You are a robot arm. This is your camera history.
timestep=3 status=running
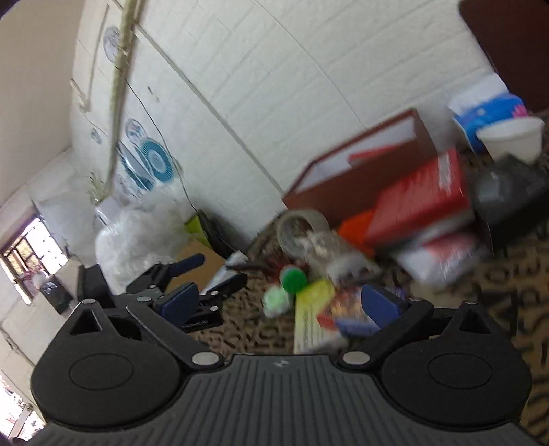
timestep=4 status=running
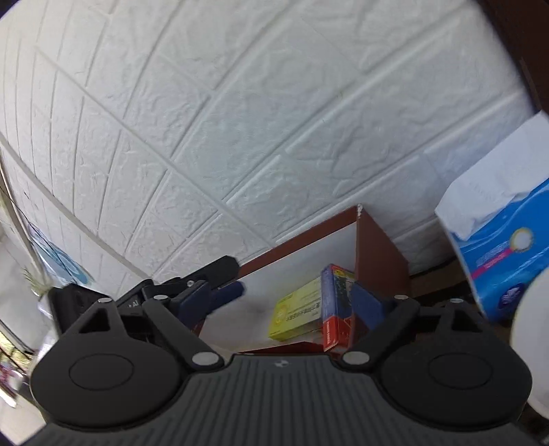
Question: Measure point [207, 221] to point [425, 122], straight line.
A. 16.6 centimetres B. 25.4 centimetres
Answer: B.

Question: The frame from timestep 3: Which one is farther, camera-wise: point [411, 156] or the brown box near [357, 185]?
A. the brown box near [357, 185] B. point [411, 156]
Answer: A.

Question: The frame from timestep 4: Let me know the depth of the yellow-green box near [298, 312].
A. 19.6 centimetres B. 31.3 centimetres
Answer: B.

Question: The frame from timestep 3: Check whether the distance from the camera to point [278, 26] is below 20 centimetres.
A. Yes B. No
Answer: B.

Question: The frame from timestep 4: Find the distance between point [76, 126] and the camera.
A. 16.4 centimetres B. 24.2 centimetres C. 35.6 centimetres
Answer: B.

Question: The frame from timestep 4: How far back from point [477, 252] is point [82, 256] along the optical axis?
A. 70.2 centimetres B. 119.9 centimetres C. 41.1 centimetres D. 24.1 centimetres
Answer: C.

